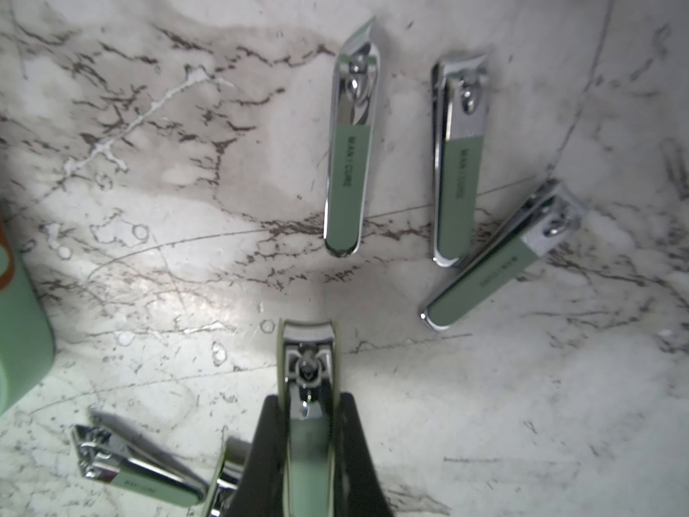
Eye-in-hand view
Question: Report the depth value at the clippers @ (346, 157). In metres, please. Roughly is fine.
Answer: It's 0.08 m away.

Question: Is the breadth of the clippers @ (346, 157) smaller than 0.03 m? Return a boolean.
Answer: True

